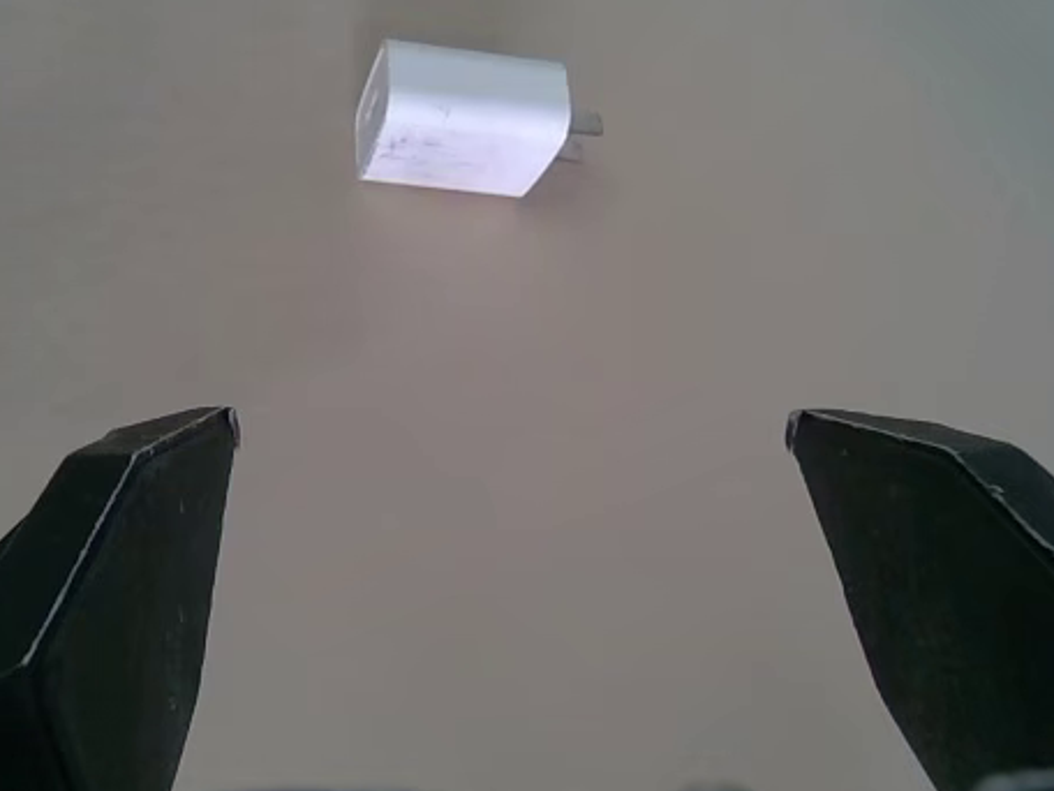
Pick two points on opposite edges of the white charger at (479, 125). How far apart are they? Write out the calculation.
Physical size ≈ 3.6 cm
Edges: (472, 190), (487, 54)
Apparent size = √((487 − 472)² + (190 − 54)²) = 137 px
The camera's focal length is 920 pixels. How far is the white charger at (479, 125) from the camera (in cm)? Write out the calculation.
Depth = focal length × physical size ÷ apparent size = 920 × 3.6 ÷ 137 = 24.2 cm
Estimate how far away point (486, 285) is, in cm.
25.3
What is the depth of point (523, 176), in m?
0.247
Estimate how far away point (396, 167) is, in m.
0.239
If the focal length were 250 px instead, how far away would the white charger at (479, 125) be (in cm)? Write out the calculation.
Depth = focal length × physical size ÷ apparent size = 250 × 3.6 ÷ 137 = 6.6 cm
